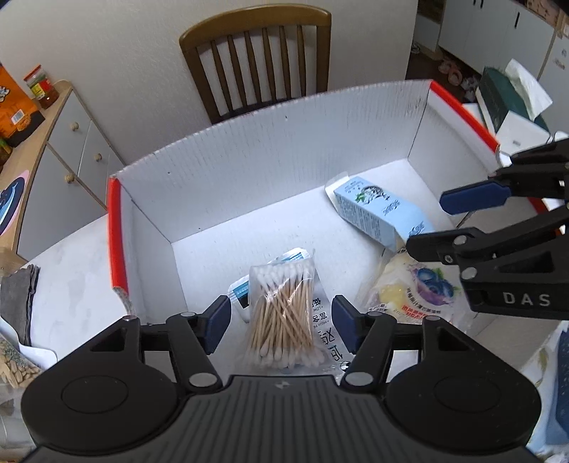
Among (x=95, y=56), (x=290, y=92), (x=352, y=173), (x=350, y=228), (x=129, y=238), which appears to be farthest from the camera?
(x=290, y=92)

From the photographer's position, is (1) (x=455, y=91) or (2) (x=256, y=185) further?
(1) (x=455, y=91)

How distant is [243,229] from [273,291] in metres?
0.091

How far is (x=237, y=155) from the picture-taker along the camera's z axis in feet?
0.626

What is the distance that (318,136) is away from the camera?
204 mm

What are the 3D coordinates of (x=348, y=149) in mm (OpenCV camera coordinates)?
(62, -80, 229)

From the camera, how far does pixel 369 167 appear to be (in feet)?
0.869

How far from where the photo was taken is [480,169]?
16.9 centimetres

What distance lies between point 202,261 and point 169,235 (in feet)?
0.134

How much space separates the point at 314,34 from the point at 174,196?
2.554ft

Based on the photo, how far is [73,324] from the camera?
0.217 metres

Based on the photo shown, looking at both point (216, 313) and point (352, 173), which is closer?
point (216, 313)

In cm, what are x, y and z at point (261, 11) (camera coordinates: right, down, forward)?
(-5.7, -65.5, 56.5)

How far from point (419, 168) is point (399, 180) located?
2.9cm

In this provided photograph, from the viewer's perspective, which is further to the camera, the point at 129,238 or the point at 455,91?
the point at 455,91

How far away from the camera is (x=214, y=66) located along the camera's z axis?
708mm

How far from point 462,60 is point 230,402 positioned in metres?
2.614

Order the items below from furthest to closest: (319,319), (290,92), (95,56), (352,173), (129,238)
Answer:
(290,92), (95,56), (352,173), (319,319), (129,238)

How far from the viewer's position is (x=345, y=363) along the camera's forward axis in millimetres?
180

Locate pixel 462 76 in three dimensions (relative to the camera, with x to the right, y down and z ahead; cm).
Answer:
(159.2, -140.5, 159.6)

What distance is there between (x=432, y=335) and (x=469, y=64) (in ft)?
8.254

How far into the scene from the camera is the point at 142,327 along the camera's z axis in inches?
3.50

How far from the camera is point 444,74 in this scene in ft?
5.464
